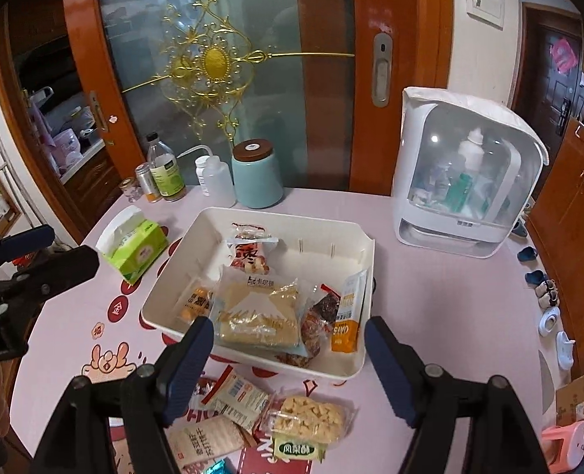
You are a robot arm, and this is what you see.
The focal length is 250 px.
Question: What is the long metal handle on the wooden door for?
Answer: Pulling the door open or shut

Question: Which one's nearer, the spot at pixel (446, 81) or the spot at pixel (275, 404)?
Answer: spot at pixel (275, 404)

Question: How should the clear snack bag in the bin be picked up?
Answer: Grip it gently by a loose edge of the wrapper so the contents aren't crushed.

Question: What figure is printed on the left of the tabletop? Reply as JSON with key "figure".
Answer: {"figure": "gingerbread man"}

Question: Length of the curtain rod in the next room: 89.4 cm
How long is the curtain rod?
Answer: The curtain rod is 89.4 cm long.

